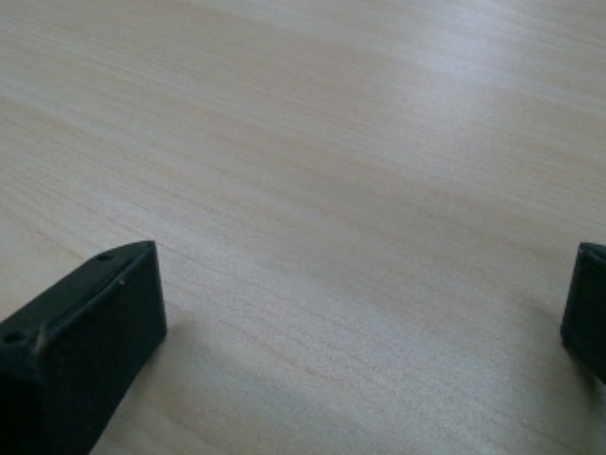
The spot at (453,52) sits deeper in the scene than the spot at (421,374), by 0.066 metres.
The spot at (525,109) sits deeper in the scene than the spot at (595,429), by 0.055 metres.
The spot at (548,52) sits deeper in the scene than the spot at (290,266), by 0.048 metres.
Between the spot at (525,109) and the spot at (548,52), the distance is 0.038 metres.
